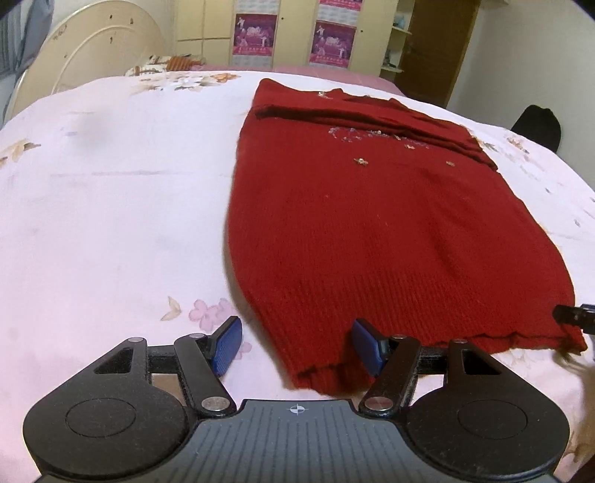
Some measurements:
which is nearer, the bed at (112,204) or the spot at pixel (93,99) the bed at (112,204)
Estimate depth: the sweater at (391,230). ~219 millimetres
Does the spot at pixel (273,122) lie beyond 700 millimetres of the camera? no
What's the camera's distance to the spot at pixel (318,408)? ~62 millimetres
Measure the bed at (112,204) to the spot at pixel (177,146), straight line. ~115 millimetres
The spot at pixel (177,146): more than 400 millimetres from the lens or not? no
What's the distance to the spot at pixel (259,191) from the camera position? ~224 millimetres
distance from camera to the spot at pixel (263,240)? ~188 millimetres
